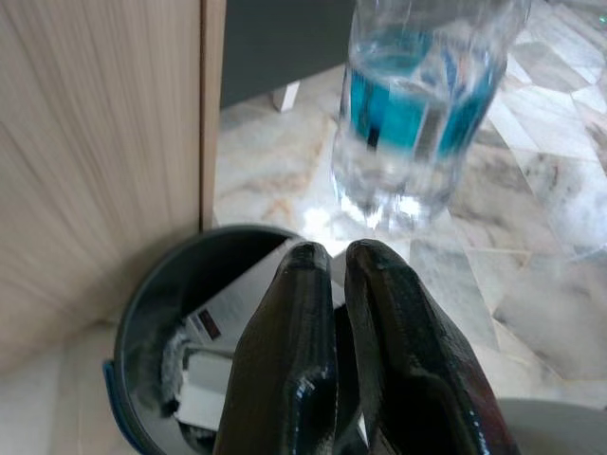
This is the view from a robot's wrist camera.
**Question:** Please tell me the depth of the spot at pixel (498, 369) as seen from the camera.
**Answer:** 81.5cm

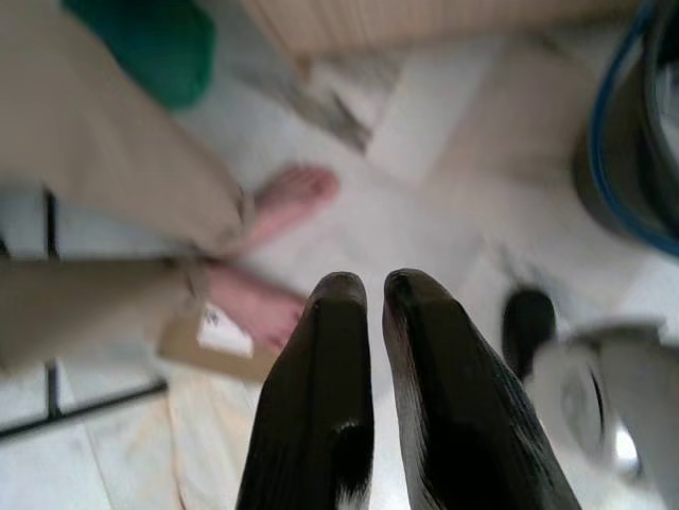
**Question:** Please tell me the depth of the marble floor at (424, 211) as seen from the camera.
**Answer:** 65.7cm

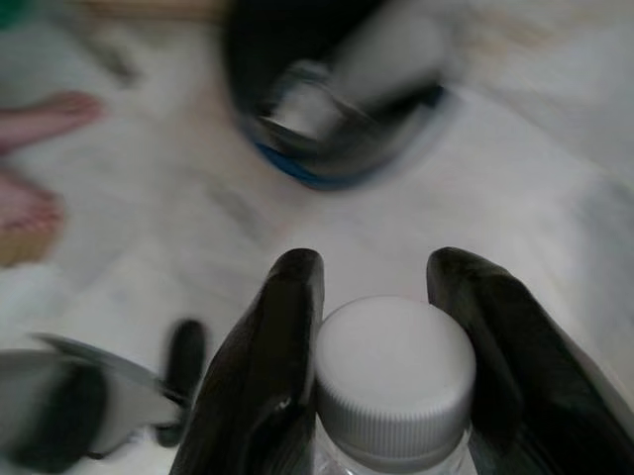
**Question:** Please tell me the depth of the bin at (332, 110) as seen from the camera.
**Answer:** 65.2cm

